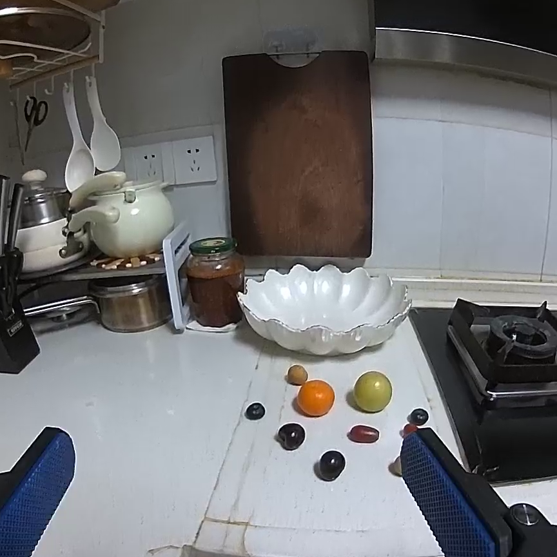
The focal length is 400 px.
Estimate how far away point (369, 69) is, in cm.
59.2
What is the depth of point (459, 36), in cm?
43.7
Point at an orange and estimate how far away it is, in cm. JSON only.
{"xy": [314, 398], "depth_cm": 44.9}
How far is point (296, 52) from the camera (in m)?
0.606
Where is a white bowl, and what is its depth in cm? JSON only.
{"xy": [325, 311], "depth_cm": 71.9}
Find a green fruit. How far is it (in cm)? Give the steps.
Location: (372, 392)
Opposite edges: (372, 371), (372, 412)
Apparent size = 412 - 371 = 41 px
Physical size ~ 4.9 cm
Distance from the camera = focal length * physical size / apparent size = 400 * 4.9 / 41 = 47.8 cm
